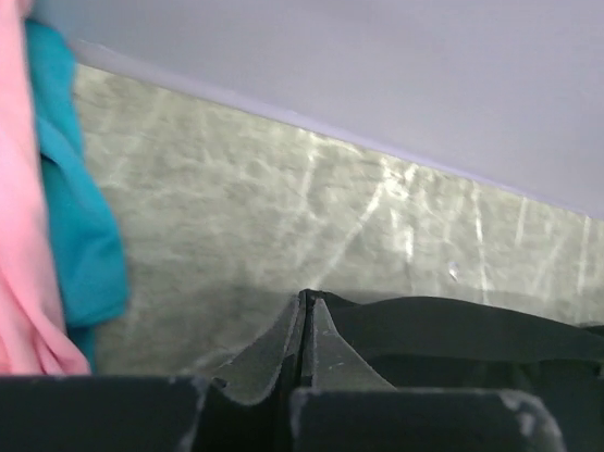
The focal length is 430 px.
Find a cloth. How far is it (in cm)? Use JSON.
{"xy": [84, 236], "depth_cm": 20.5}
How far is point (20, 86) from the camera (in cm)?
17.6
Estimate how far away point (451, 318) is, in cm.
34.2
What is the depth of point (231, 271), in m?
0.272
